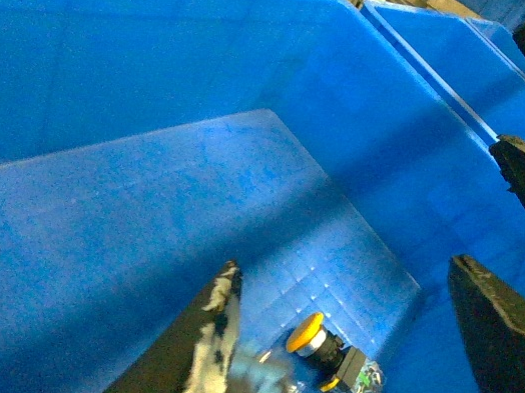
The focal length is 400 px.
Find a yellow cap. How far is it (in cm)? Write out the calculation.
Position in the image: (309, 328)
Edge pixels: (287, 351), (322, 315)
Span in the image = sqrt((322 - 287)**2 + (351 - 315)**2) = 50 px
Physical span ~ 3.8 cm
Distance = focal length * physical span / span in the image = 400 * 3.8 / 50 = 30.4 cm
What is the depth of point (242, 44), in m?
0.351
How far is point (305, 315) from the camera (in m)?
0.345
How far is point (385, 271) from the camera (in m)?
0.435
